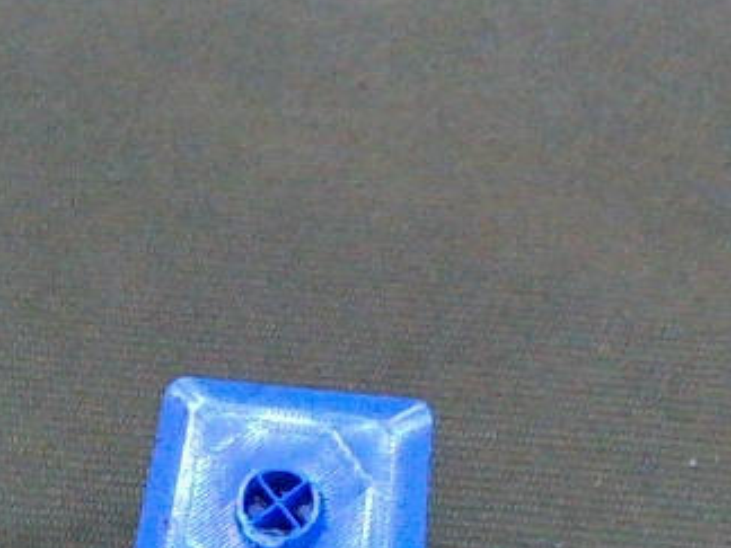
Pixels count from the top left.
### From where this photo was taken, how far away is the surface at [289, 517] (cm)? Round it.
Around 14 cm.

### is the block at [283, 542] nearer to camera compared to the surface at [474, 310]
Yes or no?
Yes.

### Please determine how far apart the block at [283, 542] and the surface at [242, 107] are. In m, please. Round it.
Around 0.17 m.

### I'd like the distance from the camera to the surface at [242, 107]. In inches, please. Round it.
Around 11 in.

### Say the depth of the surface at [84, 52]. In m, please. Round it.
Around 0.28 m.

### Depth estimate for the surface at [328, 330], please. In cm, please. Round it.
Around 23 cm.

